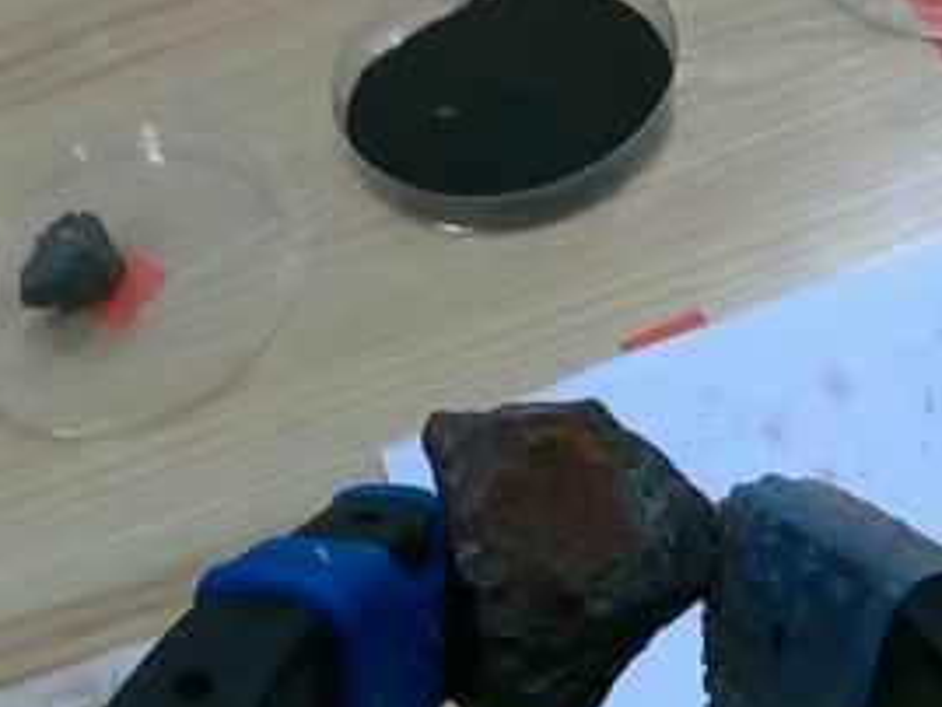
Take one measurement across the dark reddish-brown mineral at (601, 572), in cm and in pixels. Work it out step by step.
Physical span ≈ 2.4 cm
Opposite edges: (464, 586), (714, 561)
Span in the image = √((714 - 464)² + (586 - 561)²) = 251 px
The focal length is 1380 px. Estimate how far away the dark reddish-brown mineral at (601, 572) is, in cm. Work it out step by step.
Depth = focal length · physical span / span in the image = 1380 · 2.4 / 251 = 13.2 cm
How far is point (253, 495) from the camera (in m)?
0.316
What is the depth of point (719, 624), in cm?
13.5
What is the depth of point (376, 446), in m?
0.316
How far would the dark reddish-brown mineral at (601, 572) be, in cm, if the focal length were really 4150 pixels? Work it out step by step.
Depth = focal length · physical span / span in the image = 4150 · 2.4 / 251 = 39.7 cm
